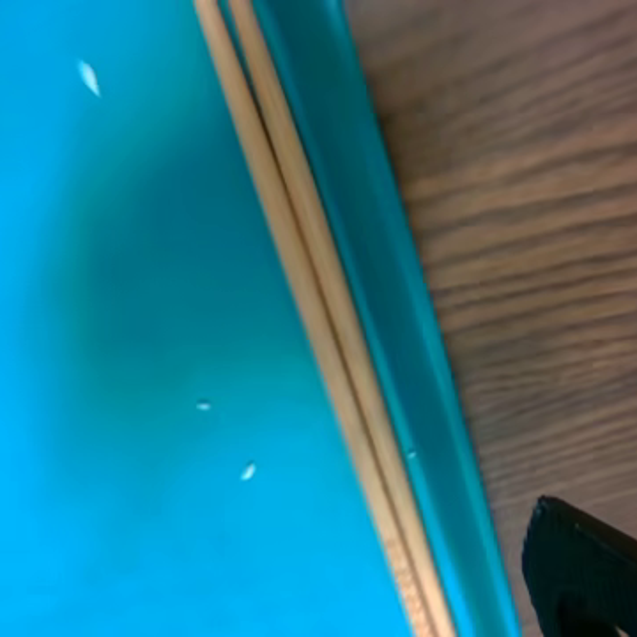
How much left-right adjustment before the fingers are lined up with the wooden chopstick at [275, 151] in cm? Digits only. Use signs: + is right.
+0.6
Would a 5.2 cm advance of the TCP along its approach vector fall short of the wooden chopstick at [275, 151]? (Y/N)
Y
